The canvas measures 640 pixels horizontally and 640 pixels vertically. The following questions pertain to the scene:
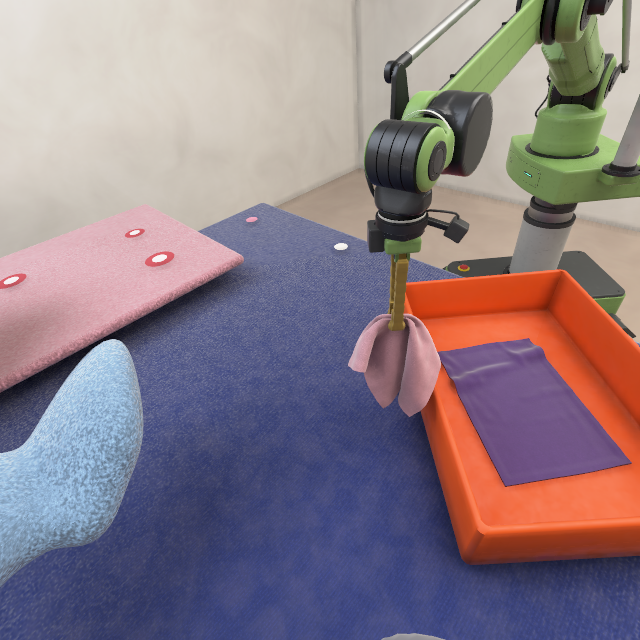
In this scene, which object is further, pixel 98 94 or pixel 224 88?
pixel 224 88

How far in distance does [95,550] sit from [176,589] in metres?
0.184

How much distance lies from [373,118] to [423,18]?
2.369 feet

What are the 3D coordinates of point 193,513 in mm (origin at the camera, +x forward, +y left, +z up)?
(713, 245, -375)

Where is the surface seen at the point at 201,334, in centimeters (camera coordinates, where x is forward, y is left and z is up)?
(111.5, 35.9, -4.4)

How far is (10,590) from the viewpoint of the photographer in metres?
0.641

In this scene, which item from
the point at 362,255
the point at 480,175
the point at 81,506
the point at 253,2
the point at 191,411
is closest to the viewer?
the point at 81,506

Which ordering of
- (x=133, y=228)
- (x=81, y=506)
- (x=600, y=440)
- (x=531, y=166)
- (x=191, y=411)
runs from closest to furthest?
1. (x=81, y=506)
2. (x=600, y=440)
3. (x=191, y=411)
4. (x=531, y=166)
5. (x=133, y=228)

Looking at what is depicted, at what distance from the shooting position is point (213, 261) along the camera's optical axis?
1232 millimetres

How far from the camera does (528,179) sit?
1160 millimetres

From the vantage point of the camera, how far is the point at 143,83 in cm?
188.9

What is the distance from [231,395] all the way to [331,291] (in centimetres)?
48.6

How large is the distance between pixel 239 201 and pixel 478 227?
5.257ft

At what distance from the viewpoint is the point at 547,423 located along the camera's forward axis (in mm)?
774

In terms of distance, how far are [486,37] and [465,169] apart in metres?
2.336

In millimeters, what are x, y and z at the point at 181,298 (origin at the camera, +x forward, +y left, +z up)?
(1269, 478, 74)

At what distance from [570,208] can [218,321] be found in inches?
47.97

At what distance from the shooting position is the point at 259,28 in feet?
7.168

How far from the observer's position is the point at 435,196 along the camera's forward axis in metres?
2.704

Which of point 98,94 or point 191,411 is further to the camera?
point 98,94

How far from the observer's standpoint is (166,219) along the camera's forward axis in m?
1.530

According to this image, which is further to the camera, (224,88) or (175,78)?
(224,88)

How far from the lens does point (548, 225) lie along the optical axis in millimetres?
1262
